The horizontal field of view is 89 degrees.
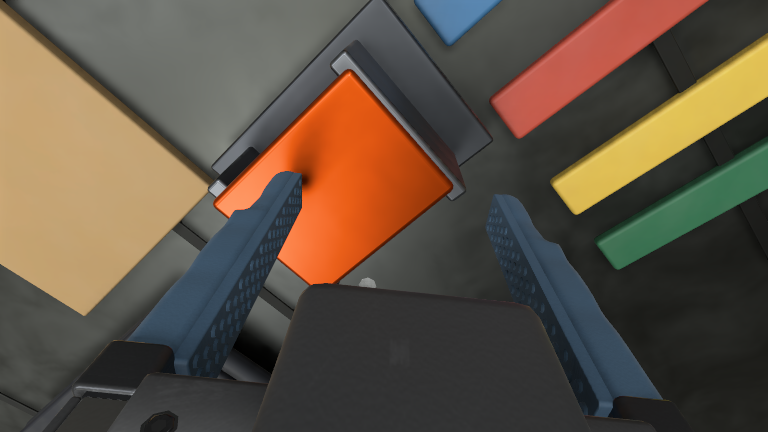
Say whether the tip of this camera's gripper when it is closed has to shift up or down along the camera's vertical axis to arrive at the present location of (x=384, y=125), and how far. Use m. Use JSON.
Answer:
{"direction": "up", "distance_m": 0.032}

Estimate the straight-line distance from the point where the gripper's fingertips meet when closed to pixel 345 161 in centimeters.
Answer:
2.9

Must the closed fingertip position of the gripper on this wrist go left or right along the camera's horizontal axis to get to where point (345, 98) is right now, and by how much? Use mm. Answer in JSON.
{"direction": "left", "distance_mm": 21}

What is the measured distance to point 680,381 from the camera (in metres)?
0.347

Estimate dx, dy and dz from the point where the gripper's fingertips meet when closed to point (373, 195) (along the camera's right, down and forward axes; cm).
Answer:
(-1.0, -0.3, 1.2)

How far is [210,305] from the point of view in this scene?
90 millimetres

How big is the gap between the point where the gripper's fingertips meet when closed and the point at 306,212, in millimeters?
44

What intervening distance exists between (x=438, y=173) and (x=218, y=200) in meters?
0.102

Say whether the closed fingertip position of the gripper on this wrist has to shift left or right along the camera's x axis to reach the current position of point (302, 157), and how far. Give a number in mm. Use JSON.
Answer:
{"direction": "left", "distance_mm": 41}

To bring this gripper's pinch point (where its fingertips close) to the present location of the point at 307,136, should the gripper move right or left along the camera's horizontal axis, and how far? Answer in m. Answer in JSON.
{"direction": "left", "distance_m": 0.038}

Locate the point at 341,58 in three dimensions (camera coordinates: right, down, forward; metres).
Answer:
(-0.017, -0.064, 0.157)

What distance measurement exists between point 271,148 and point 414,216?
0.072 metres

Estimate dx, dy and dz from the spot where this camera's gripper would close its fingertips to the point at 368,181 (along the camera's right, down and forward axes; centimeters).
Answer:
(-1.2, -0.9, 0.9)

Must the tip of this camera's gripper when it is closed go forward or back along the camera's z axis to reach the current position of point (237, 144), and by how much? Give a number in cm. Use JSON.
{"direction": "forward", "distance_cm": 6.1}

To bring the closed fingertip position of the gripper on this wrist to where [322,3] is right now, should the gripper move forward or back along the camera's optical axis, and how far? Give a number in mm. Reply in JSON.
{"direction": "forward", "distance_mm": 45}

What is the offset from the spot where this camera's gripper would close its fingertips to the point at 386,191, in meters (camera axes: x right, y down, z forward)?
(-0.004, -0.005, 0.011)

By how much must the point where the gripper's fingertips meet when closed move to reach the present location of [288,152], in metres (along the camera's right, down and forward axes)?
(-0.047, -0.021, 0.002)

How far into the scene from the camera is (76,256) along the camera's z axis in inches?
11.51

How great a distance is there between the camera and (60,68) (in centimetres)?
22.6

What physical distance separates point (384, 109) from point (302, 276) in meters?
0.092
